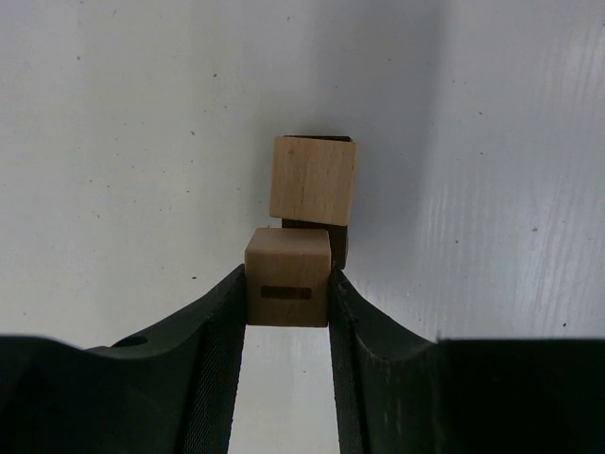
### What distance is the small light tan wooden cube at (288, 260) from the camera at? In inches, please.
5.1 in

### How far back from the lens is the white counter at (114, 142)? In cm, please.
20.7 cm

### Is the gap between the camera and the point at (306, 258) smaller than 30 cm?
Yes

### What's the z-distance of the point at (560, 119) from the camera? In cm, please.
16.9 cm

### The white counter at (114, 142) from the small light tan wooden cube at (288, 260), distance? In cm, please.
14.0 cm

